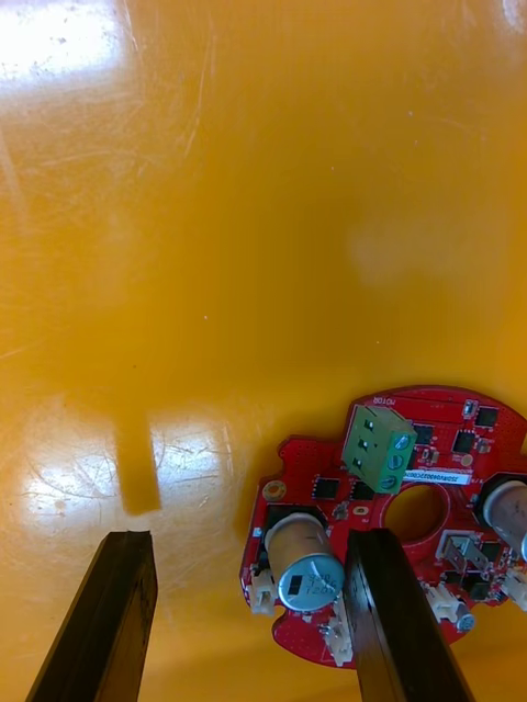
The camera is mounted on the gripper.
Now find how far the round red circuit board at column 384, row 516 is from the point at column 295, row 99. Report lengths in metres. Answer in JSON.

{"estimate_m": 0.106}

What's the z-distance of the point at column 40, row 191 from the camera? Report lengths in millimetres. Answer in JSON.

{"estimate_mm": 80}

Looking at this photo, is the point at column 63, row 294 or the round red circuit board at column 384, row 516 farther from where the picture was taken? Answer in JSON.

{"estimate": "round red circuit board at column 384, row 516"}

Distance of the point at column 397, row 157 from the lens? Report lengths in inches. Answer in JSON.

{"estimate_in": 3.5}

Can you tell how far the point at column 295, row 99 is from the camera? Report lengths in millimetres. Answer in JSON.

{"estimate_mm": 81}

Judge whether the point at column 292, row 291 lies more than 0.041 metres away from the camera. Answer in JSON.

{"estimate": true}

